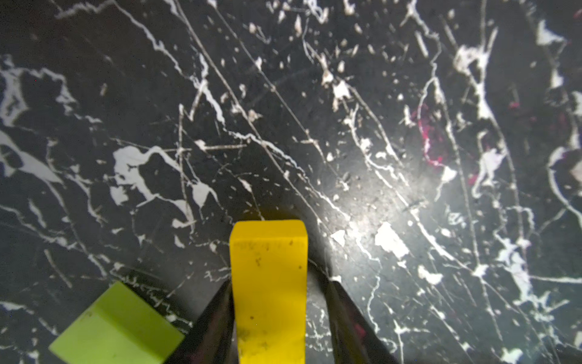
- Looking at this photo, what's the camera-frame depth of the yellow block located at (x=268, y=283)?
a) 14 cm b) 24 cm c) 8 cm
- c)
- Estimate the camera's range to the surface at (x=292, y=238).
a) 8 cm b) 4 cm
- a)
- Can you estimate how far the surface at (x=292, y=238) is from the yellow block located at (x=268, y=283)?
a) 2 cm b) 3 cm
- a)
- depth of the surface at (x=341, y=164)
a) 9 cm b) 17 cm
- a)
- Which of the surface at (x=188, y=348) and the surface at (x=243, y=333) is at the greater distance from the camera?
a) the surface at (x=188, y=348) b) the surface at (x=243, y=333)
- b)
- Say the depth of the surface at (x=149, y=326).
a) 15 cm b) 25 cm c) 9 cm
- c)
